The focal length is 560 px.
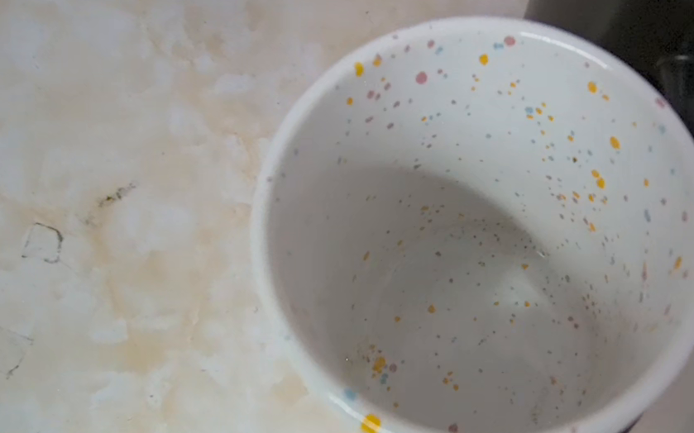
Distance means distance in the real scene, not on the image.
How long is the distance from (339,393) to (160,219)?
0.145 m

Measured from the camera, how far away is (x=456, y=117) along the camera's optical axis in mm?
140

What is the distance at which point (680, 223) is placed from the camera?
0.332ft

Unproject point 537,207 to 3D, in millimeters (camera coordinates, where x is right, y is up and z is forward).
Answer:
(56, 3, 155)

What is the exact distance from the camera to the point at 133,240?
0.221 metres

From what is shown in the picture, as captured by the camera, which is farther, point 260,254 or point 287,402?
point 287,402

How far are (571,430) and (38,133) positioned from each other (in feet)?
0.709

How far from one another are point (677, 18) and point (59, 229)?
0.686 feet

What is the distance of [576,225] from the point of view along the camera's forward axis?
0.481 ft

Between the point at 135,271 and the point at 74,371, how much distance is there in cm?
3.5

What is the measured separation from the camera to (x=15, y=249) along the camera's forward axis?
226 millimetres

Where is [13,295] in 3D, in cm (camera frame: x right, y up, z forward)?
(-10.7, -2.5, 22.2)

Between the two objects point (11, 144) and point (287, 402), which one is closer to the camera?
point (287, 402)

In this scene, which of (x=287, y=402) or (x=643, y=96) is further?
(x=287, y=402)

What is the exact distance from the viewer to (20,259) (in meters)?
0.225

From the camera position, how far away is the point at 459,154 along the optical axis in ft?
0.493

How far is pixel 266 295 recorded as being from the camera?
0.339 feet
